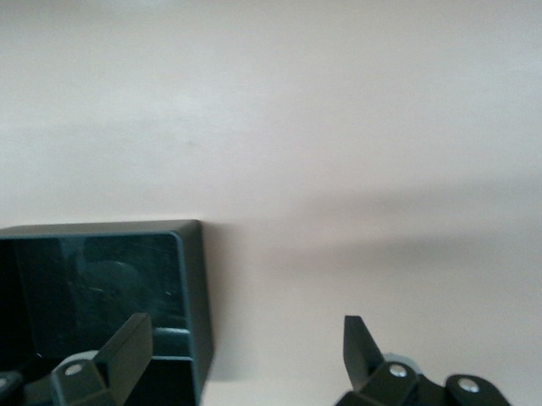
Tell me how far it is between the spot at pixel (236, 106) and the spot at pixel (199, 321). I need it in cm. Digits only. 28.7
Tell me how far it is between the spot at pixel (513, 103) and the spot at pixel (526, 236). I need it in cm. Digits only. 17.4
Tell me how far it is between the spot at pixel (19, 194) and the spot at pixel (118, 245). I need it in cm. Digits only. 18.1
